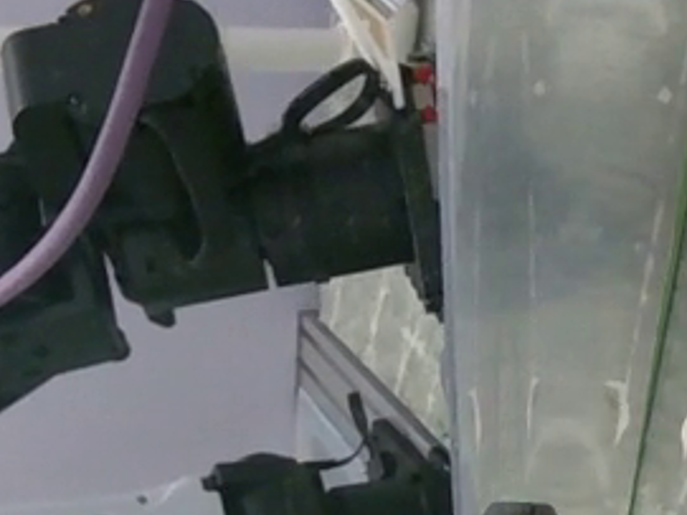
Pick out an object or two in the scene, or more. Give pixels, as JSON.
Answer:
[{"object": "thin clear pane", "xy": [574, 161]}]

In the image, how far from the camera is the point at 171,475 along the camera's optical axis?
3.217ft

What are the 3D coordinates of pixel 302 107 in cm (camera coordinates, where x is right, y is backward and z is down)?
(-1.3, -44.3, -5.7)

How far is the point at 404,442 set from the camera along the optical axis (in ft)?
2.466

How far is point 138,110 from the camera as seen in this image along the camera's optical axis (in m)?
0.384

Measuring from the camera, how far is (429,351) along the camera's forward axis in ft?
2.388

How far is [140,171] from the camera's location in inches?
15.92

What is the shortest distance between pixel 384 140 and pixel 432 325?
307 mm

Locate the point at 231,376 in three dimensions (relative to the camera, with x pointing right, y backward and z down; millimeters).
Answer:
(-92, -977, 104)

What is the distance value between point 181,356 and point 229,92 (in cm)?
57.4

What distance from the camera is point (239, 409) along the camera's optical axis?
0.986 metres

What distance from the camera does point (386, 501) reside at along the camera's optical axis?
0.692m

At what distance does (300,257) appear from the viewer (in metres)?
0.434
